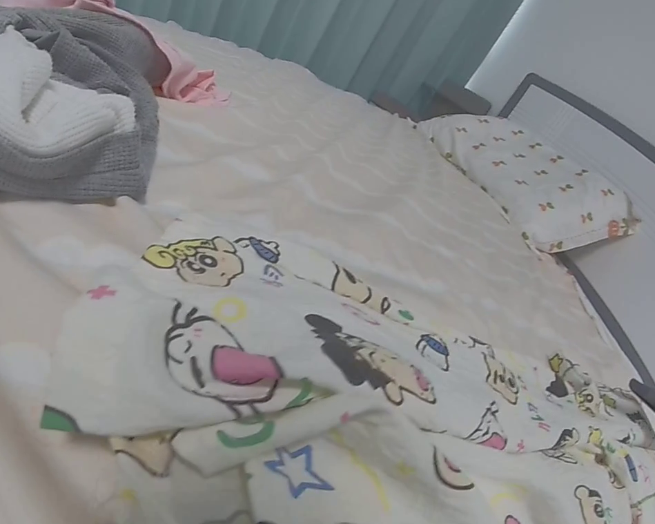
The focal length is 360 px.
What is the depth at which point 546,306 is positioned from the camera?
1.734 feet

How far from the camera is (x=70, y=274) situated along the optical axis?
0.128 m

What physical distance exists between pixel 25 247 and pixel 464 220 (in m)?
0.591

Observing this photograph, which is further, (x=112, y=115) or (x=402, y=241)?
(x=402, y=241)

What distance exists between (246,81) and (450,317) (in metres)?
0.528

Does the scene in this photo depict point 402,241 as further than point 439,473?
Yes

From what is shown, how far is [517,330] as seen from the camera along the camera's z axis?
37.7 cm

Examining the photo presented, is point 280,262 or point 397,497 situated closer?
point 397,497

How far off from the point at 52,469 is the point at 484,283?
431 millimetres

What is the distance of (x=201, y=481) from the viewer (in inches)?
3.15

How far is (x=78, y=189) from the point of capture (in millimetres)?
167

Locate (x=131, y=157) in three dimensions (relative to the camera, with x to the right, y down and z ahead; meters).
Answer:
(-0.105, -0.064, 0.183)

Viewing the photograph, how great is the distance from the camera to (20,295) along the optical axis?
0.106m

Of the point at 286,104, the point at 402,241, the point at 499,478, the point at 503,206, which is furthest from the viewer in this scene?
the point at 503,206

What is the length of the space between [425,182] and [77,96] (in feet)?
1.832

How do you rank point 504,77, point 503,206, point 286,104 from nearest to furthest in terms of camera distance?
point 286,104, point 503,206, point 504,77

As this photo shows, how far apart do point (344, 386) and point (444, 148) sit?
1202mm

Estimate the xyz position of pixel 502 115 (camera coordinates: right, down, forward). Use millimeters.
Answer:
(711, -597, 1428)

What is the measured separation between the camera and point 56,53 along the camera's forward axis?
7.38 inches

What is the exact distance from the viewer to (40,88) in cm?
15.1

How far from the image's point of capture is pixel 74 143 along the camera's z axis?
0.501 feet

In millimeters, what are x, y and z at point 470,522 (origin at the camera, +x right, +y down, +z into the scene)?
(57, 88, 107)

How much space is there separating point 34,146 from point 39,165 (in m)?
0.010
